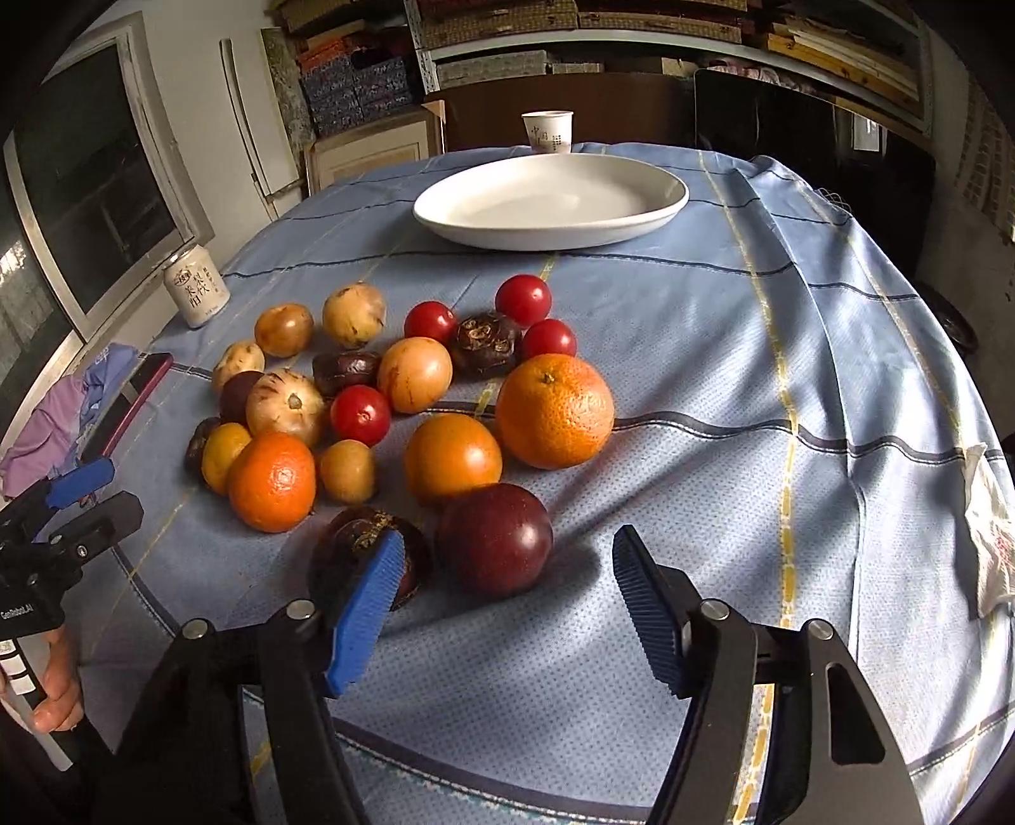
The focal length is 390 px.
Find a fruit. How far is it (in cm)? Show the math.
Location: (412, 406)
Edges: (384, 395), (447, 350)
Span in pixels = sqrt((447 - 384)^2 + (395 - 350)^2) = 77 px
Real span: about 3.8 cm
Depth = focal length * real span / span in pixels = 390 * 3.8 / 77 = 19.2 cm
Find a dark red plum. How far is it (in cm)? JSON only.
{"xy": [494, 545], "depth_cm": 11.4}
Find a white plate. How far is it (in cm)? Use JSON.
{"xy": [551, 202], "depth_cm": 34.6}
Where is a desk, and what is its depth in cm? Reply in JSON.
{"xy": [792, 355], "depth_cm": 17.7}
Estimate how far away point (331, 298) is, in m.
0.225
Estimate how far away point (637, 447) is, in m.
0.164
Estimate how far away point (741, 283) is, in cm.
23.5
